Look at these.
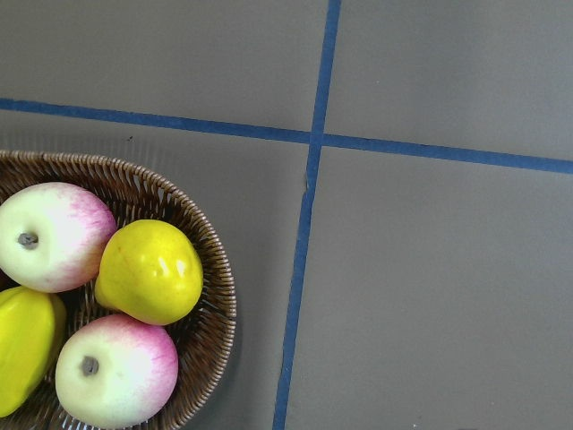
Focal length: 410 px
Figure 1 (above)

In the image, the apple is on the left.
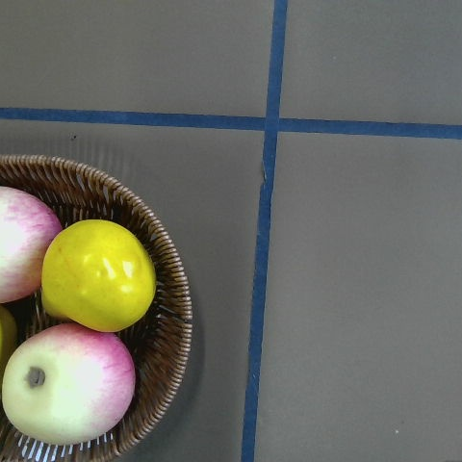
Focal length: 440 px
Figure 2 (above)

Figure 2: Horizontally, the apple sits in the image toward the left.
